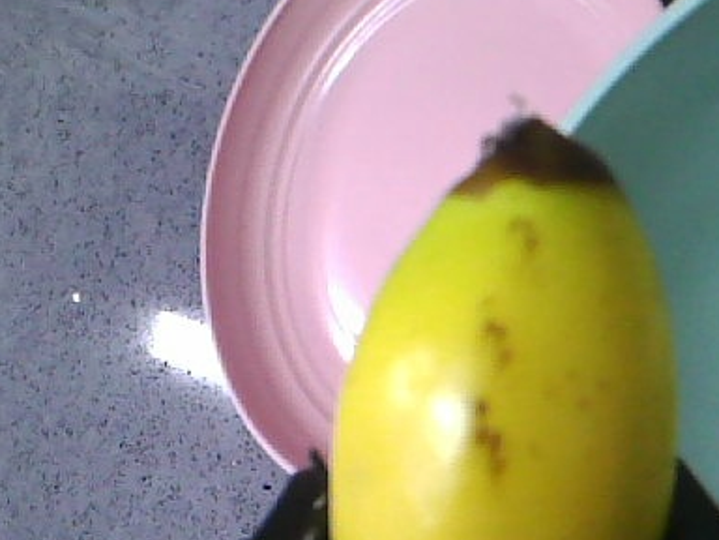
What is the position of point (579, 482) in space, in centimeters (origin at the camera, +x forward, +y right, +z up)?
(7.9, 1.9, -1.9)

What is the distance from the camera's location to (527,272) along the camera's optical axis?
82 millimetres

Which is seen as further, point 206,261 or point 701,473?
point 206,261

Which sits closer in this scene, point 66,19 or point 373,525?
point 373,525

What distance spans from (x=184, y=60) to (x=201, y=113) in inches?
1.28

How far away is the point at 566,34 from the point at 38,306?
321 mm

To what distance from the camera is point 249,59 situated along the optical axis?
0.35 meters

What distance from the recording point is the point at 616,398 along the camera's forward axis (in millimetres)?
81

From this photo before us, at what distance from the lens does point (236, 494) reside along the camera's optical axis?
13.78 inches

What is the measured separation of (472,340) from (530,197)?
1.5 cm

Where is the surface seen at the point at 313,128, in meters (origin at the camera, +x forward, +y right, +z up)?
(0.352, -0.017, 0.054)

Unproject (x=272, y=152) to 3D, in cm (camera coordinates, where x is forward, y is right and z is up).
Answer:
(36.1, -3.3, 4.5)

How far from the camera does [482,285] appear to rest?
8.3 cm

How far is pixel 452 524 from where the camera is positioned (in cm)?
7.9

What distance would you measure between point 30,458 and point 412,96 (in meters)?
0.27

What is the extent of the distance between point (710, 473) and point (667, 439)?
0.12m

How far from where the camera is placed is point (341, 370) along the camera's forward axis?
0.32 metres

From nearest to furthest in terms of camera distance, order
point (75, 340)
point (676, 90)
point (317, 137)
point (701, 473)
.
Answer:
point (676, 90) → point (701, 473) → point (317, 137) → point (75, 340)

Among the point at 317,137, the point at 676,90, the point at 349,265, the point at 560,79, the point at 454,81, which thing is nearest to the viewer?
the point at 676,90

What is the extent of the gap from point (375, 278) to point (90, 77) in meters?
0.25

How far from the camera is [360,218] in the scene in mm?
327

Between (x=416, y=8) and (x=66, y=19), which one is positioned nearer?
(x=416, y=8)

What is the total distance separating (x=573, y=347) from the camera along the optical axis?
0.263 feet
